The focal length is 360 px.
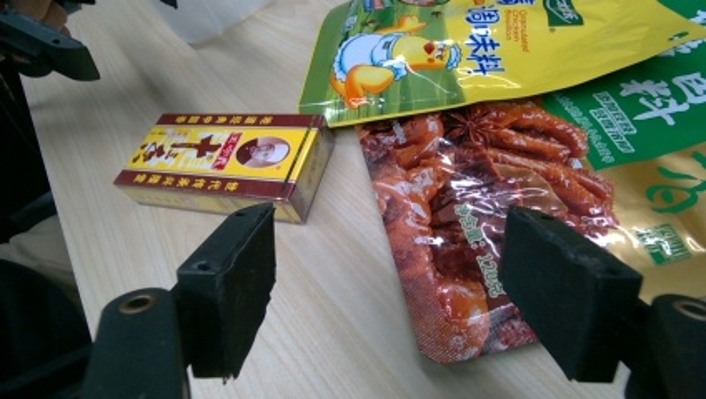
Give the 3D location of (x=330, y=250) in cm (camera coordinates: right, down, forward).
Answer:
(-1.1, 2.5, 17.9)

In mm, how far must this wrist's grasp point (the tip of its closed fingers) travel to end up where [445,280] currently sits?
55

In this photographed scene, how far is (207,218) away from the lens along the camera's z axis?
0.211m

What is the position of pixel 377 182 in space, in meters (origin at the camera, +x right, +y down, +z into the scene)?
(0.013, -0.009, 0.189)

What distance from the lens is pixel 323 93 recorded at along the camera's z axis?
222 millimetres

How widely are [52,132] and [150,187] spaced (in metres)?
0.194

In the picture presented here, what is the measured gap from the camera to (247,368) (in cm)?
15.6

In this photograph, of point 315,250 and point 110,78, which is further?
point 110,78

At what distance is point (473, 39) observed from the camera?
0.212 meters

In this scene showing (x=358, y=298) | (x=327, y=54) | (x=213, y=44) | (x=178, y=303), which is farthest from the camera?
(x=213, y=44)

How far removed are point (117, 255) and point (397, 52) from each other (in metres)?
0.206

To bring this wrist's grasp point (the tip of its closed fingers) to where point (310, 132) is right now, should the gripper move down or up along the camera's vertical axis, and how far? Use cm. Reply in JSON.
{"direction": "up", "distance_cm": 4.3}

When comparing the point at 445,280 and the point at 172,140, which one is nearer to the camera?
the point at 445,280

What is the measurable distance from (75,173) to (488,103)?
0.293 m

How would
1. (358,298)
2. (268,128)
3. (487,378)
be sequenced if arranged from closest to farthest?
(487,378)
(358,298)
(268,128)

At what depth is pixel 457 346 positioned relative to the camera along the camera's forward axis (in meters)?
0.134

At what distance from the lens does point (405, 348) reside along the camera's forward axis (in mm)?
146

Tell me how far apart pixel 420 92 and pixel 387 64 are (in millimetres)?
31

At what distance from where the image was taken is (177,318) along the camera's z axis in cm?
5.9

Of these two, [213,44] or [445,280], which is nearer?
[445,280]

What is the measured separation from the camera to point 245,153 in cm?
19.8

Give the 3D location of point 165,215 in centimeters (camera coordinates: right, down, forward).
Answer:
(-11.5, 1.0, 22.1)

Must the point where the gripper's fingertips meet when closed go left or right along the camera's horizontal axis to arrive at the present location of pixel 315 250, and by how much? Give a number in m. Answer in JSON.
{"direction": "left", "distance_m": 0.027}

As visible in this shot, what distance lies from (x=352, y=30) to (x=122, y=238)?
198 mm

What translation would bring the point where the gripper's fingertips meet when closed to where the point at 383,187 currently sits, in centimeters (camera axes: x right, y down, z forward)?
(0.7, -1.3, 7.3)

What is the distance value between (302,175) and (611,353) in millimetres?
145

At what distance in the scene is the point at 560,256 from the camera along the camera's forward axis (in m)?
0.074
